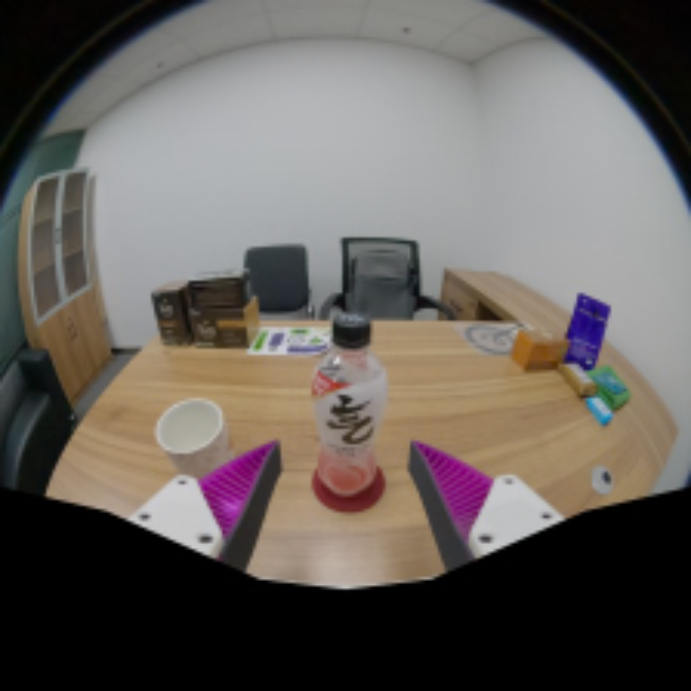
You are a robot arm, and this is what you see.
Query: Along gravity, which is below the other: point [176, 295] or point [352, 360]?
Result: point [176, 295]
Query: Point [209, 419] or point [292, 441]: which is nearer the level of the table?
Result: point [292, 441]
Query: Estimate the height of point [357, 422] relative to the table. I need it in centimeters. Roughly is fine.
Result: 14 centimetres
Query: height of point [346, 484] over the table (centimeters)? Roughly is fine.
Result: 4 centimetres
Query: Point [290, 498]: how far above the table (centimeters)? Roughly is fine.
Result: 0 centimetres
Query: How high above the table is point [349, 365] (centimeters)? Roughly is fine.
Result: 18 centimetres
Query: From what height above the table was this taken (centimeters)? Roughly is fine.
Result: 29 centimetres
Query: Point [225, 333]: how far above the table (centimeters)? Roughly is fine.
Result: 4 centimetres
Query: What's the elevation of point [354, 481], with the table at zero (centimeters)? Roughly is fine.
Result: 4 centimetres
